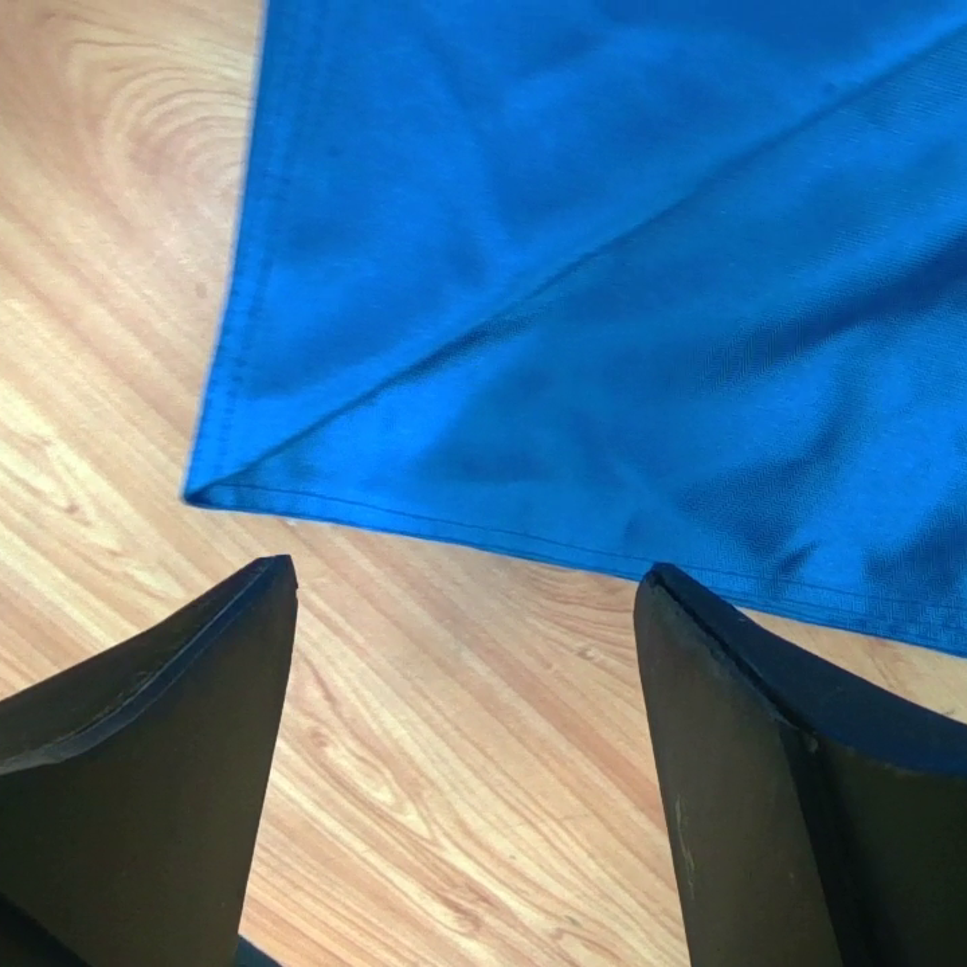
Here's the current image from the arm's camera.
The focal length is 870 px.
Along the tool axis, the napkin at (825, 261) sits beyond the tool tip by 6.7 centimeters.
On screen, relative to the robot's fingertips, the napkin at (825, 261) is higher.
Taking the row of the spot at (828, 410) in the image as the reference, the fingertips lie below it.
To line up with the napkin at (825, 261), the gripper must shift right.
